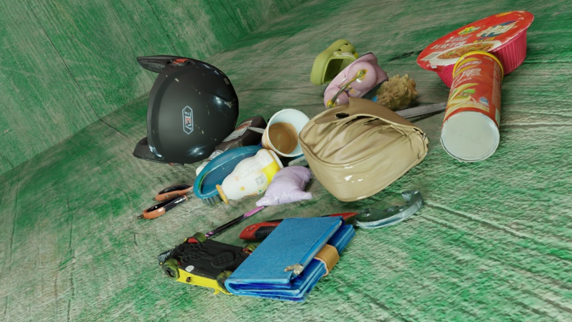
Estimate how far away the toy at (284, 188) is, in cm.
88.0
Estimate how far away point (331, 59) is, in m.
1.297
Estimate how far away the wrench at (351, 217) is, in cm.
74.9
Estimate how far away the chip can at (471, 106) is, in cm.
79.0
